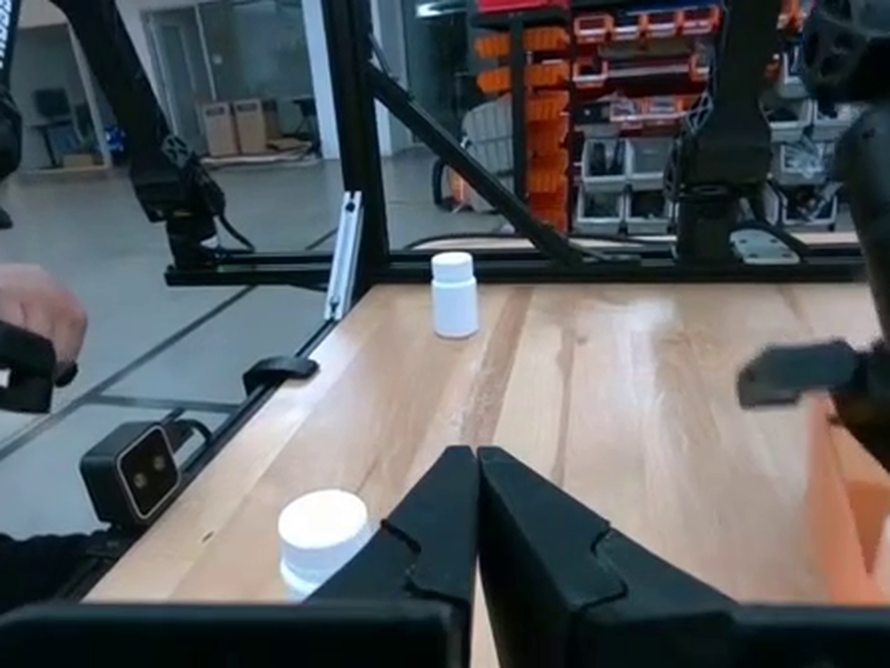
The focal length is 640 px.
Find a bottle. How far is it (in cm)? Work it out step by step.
Location: (455, 315)
Edges: (452, 252), (456, 336)
Span in pixels = √((456 − 452)² + (336 − 252)²) = 84 px
Real span ≈ 7.4 cm
Distance = focal length × real span ÷ span in pixels = 640 × 7.4 ÷ 84 = 56.4 cm
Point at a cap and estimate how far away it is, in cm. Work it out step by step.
Location: (322, 523)
Edges: (284, 566), (354, 496)
Span in pixels = √((354 − 284)² + (566 − 496)²) = 99 px
Real span ≈ 3.8 cm
Distance = focal length × real span ÷ span in pixels = 640 × 3.8 ÷ 99 = 24.6 cm
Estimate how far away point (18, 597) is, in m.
0.562
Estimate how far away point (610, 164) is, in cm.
221.9
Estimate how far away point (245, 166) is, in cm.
533.0
